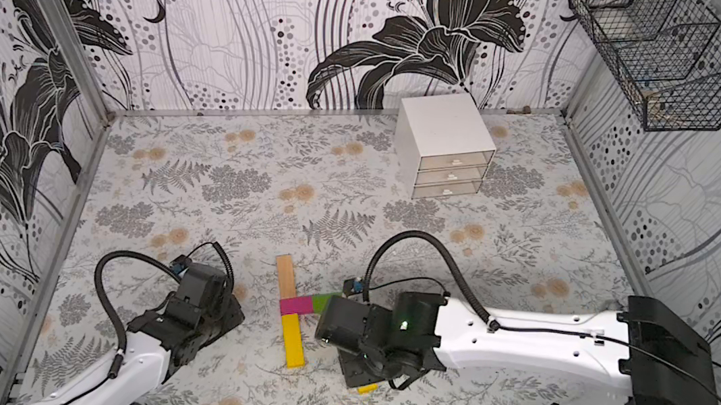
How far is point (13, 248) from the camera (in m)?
0.92
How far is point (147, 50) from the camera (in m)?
1.13
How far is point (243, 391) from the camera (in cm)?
82.7
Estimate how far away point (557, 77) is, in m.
1.20
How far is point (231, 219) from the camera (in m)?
1.05
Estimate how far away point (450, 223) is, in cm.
103.3
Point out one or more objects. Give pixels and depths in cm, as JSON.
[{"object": "wooden building block", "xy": [286, 268], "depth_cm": 95.6}, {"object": "white drawer cabinet", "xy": [445, 145], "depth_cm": 98.1}]
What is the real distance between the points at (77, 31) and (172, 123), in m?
0.29
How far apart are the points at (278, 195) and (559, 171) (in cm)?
64.3
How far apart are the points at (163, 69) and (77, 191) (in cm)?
35.0
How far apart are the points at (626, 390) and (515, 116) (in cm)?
88.4
